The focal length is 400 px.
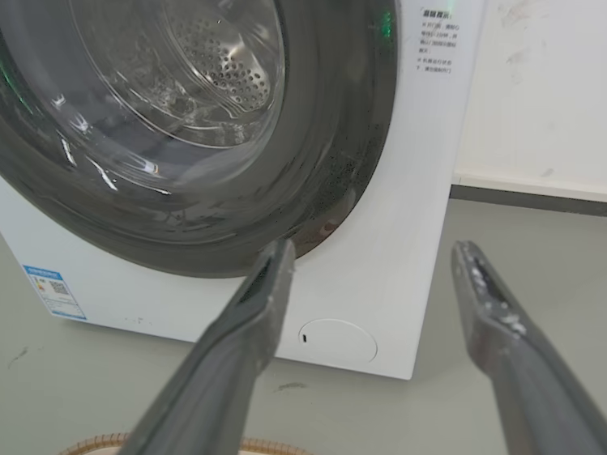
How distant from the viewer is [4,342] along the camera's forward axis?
75.6 centimetres

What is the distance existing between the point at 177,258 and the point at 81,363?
356 millimetres

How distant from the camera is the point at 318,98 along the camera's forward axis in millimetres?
331

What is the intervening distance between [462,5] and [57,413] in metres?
0.738

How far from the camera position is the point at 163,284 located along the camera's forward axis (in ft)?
1.994

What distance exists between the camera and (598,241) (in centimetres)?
86.5

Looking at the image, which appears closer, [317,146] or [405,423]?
[317,146]

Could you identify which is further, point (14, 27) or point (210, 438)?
point (14, 27)

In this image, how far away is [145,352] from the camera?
0.710 metres

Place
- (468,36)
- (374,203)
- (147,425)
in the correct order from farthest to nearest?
(374,203) → (468,36) → (147,425)

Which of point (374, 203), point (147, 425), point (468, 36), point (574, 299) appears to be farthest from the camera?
point (574, 299)

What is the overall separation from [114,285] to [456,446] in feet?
1.806

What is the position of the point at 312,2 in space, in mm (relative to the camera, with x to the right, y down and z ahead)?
(7, -165, 294)

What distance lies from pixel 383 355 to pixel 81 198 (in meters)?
0.437

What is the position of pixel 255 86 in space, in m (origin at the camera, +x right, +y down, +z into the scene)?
(-0.051, -0.155, 0.449)

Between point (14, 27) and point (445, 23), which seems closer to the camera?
point (445, 23)

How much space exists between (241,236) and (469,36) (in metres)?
0.289

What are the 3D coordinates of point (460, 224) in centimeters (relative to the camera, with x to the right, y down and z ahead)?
(39.2, -0.9, 95.9)

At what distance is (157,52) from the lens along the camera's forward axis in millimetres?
471

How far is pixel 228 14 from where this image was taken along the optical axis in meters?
0.412

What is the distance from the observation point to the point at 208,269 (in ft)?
1.574

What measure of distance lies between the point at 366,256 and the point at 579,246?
2.276ft

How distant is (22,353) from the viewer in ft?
2.399
